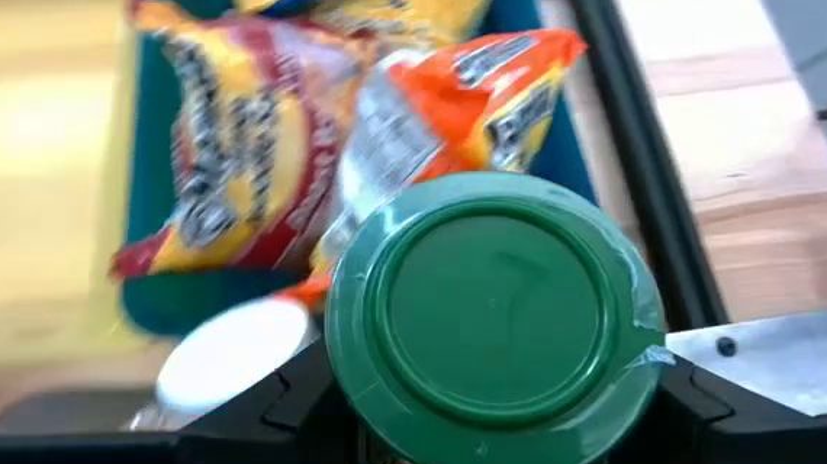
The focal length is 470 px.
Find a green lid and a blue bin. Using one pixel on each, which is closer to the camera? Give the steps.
Green lid: pixel (496, 313), depth ≈ 6.4 cm
Blue bin: pixel (173, 300), depth ≈ 18.3 cm
Comparison: 6.4 < 18.3
Closer: green lid
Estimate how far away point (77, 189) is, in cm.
25.9
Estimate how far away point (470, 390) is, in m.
0.06
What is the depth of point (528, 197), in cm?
7.1
